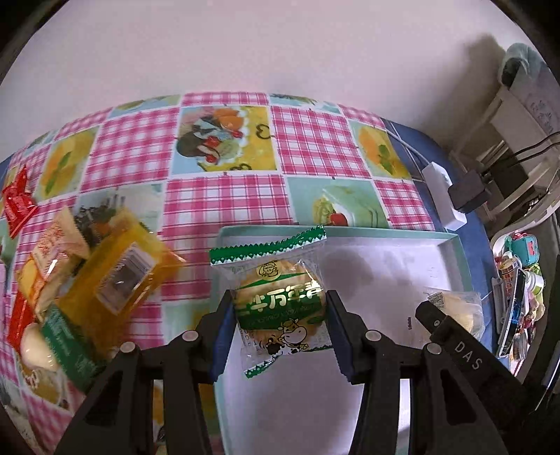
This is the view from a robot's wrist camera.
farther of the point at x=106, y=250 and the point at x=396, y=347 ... point at x=106, y=250
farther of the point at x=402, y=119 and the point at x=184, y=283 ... point at x=402, y=119
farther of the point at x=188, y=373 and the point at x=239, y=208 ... point at x=239, y=208
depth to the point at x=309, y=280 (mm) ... 105
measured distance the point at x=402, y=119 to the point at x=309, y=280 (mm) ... 460
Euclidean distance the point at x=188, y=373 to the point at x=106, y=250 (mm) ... 118
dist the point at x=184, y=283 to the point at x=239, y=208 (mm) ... 87
